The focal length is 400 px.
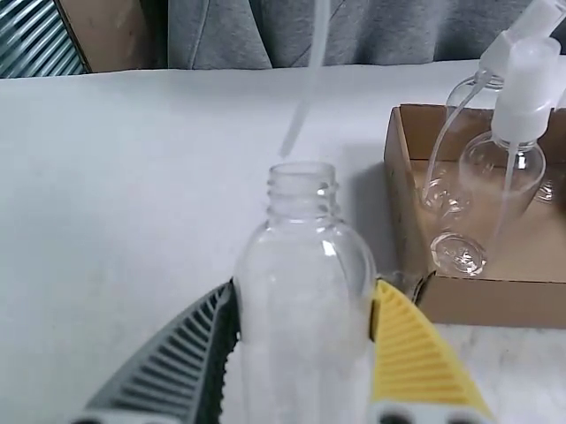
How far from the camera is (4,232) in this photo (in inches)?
11.51

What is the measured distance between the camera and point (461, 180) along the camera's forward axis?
227 millimetres

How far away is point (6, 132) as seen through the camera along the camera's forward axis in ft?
1.23

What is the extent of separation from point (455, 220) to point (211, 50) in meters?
0.31

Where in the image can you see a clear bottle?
(302, 230)

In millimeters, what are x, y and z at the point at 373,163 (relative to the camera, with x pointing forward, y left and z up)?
(332, -75, 41)

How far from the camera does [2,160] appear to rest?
0.35 m

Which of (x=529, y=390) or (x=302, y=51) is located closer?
(x=529, y=390)

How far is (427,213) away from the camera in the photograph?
0.29m

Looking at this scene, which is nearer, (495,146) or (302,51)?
(495,146)

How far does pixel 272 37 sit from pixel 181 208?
0.24m

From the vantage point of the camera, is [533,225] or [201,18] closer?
[533,225]

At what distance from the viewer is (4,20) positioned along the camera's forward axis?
672mm

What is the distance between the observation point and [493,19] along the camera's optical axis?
1.376 ft

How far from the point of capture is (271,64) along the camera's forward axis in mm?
448

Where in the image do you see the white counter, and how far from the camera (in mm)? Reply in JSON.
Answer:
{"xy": [133, 176], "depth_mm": 329}

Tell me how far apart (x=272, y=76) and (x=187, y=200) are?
19.1 centimetres

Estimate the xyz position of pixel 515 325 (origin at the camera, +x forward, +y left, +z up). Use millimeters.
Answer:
(232, -134, -65)

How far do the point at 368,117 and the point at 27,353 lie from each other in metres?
0.32
